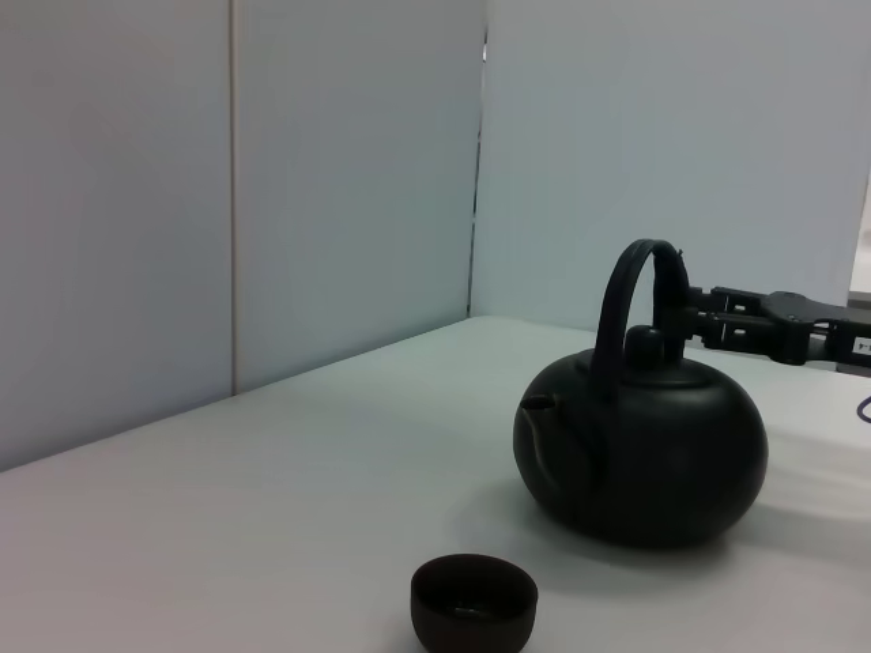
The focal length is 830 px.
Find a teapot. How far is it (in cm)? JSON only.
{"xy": [640, 442], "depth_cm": 40.2}
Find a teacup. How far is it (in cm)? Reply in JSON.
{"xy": [474, 606], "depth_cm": 35.7}
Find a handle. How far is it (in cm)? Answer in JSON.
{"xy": [632, 272], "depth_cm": 41.8}
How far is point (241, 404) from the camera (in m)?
0.636
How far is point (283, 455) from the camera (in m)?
0.540
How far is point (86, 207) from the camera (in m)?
0.516
